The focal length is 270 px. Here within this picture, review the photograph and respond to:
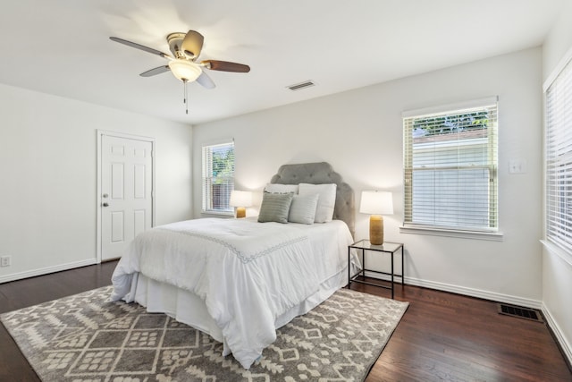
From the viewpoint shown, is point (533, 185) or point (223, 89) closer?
point (533, 185)

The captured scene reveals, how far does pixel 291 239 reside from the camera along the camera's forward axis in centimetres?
237

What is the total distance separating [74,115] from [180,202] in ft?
7.14

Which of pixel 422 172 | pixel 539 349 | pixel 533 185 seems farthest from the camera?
pixel 422 172

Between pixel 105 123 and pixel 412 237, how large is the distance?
4681mm

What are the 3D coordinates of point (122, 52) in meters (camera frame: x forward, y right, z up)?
(2.55, -1.52, 1.30)

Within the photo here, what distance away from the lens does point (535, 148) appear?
2484mm

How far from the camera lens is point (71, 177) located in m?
3.90

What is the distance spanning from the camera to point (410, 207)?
3.16m

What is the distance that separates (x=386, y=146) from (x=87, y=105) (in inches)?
169

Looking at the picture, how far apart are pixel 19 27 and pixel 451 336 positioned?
13.5ft

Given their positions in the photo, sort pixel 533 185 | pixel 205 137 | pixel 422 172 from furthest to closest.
pixel 205 137 > pixel 422 172 > pixel 533 185

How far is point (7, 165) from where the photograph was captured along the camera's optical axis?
3.38m

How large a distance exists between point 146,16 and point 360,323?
2.90 metres

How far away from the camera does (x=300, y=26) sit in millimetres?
2184

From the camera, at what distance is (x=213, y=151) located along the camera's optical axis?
5355 millimetres

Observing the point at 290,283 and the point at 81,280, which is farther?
the point at 81,280

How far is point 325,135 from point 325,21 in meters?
1.77

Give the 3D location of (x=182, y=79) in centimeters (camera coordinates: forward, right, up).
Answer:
(231, -87, 95)

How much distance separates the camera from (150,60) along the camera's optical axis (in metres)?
2.72

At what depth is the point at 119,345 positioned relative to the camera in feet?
6.38

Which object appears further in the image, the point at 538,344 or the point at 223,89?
the point at 223,89

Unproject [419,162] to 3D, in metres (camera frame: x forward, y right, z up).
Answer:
(3.09, 1.52, 0.32)
